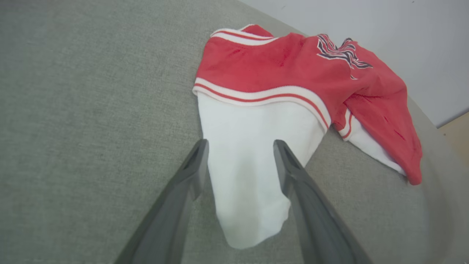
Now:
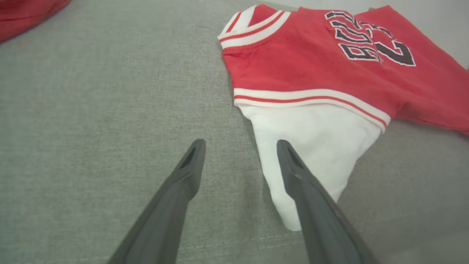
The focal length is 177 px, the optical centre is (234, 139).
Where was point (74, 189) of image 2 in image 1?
[44, 182]
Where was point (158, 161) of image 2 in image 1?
[143, 168]
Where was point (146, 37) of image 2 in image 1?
[156, 30]
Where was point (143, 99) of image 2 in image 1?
[139, 97]
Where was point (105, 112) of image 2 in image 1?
[95, 102]
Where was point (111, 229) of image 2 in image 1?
[77, 235]
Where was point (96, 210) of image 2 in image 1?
[63, 210]
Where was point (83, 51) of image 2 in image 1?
[85, 28]
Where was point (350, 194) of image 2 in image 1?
hidden
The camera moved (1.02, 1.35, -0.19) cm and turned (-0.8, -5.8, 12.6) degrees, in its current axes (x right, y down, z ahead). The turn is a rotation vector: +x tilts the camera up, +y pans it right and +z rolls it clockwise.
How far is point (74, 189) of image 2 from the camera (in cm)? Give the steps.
Same point in image 1: (44, 182)
Lens distortion: too large to triangulate
Estimated depth ≈ 10.6 cm
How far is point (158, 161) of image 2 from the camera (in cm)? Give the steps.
Same point in image 1: (143, 168)
Lens distortion: small
With the camera's turn undone = (143, 168) rotated by (0.8, 5.8, -12.6) degrees = (172, 181)
Shift in y = 181 - 161 = 20 px
Pixels from centre = 181 - 139 = 42 px
Depth = (focal length * move down - pixels from centre * move ahead) / shift = (177 * 1.35 - 42 * (-0.19)) / 20 = (238.95 - (-7.98)) / 20 = 246.93 / 20 = 12.3 cm
